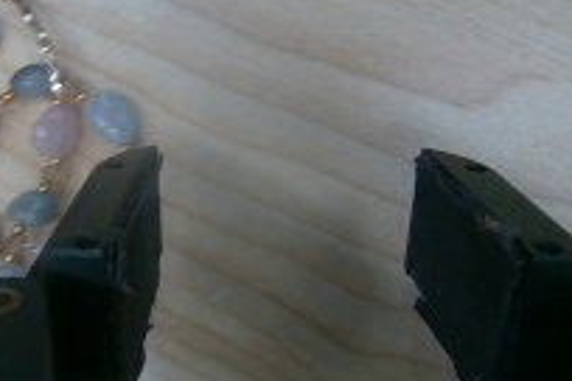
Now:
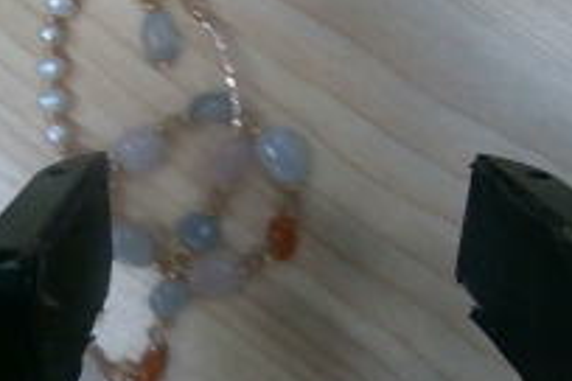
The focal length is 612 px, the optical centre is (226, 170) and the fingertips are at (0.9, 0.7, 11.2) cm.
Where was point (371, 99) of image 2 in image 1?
[197, 52]
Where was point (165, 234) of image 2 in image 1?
out of view
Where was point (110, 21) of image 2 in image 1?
out of view
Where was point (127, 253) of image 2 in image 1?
out of view
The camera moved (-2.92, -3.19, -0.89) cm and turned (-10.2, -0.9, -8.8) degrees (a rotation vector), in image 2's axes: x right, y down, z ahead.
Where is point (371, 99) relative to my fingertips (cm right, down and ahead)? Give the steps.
Same point in image 1: (197, 52)
Lens distortion: small
Corrected for the turn = (197, 52) rotated by (10.2, 0.9, 8.8) degrees = (233, -68)
Shift in y = -68 − 99 = -167 px
Pixels from centre = -68 − 170 = -238 px
Depth = (focal length × move down − pixels from centre × move ahead) / shift = (612 × (-3.19) − (-238) × (-0.89)) / (-167) = (-1952.28 − 211.82) / (-167) = -2164.1 / (-167) = 13.0 cm
Right of the camera = (x − centre x) × depth / focal length = (371 − 226) × 13.0 / 612 = 3.1 cm
Down from the camera = (y − centre y) × depth / focal length = (99 − 170) × 13.0 / 612 = -1.5 cm
From the fingertips = (right, down, depth) − fingertips = (3.1, -1.5, 13.0) − (0.9, 0.7, 11.2) = (2.2, -2.2, 1.8) cm
Is that point where the fingertips would close? no
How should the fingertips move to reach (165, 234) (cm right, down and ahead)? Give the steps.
Same point in image 1: out of view, so can't triangulate
Depth ≈ 13.1 cm
Right of the camera = (x − centre x) × depth / focal length = (165 − 226) × 13.1 / 612 = -1.3 cm
Down from the camera = (y − centre y) × depth / focal length = (234 − 170) × 13.1 / 612 = 1.4 cm
From the fingertips = (right, down, depth) − fingertips = (-1.3, 1.4, 13.1) − (0.9, 0.7, 11.2) = (-2.2, 0.7, 1.9) cm
Is that point where the fingertips would close? no
